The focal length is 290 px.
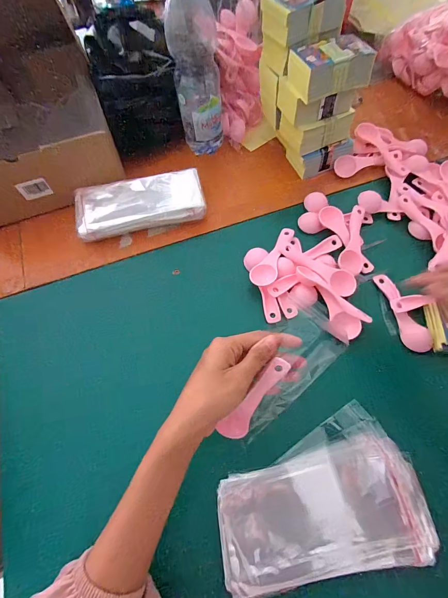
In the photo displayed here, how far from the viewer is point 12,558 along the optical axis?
29.6 centimetres

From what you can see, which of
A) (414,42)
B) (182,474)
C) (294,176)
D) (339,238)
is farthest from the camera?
(414,42)

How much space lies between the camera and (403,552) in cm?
26.8

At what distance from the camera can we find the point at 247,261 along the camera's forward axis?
16.66 inches

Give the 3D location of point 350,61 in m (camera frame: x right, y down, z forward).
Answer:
(0.157, -0.294, 0.364)

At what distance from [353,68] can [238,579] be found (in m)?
0.576

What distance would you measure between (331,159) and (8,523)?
634mm

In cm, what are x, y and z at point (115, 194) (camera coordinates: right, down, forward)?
(-16.1, -15.5, 43.8)

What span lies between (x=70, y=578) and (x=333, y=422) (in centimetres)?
26.5

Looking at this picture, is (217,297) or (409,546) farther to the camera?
(217,297)

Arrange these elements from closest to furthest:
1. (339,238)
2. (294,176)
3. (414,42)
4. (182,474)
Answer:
(182,474), (339,238), (294,176), (414,42)

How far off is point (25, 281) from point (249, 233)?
13.57 inches

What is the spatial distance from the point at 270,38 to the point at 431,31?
0.338 meters

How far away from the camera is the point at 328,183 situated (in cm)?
48.1

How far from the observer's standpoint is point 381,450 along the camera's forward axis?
29.4 cm

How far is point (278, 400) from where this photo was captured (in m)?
0.294

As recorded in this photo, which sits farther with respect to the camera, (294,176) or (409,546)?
(294,176)

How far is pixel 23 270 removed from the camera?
440 millimetres

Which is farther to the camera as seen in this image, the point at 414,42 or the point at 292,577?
the point at 414,42

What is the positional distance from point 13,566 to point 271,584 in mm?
256

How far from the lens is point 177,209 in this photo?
0.427 meters

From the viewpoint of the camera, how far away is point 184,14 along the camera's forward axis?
350mm

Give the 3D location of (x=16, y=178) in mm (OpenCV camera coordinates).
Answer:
(-337, -196, 478)
